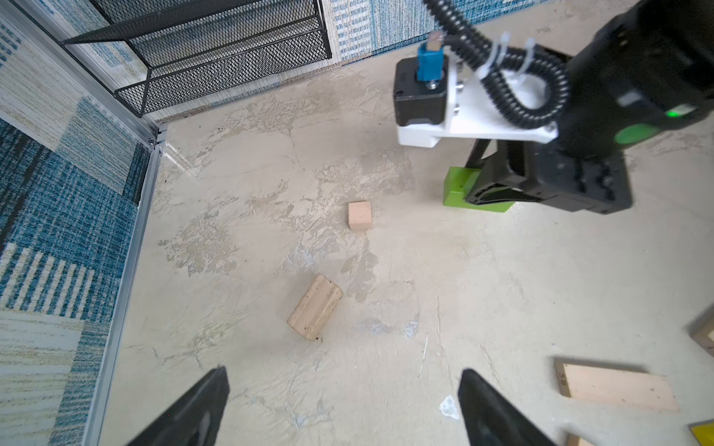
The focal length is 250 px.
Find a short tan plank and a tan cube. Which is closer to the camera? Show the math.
Short tan plank: pixel (308, 318), depth ≈ 26.4 cm
Tan cube: pixel (360, 208), depth ≈ 32.4 cm
Depths: 26.4 < 32.4
Closer to the camera: short tan plank
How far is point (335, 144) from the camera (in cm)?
40.9
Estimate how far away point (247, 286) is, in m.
0.32
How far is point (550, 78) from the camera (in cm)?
13.0
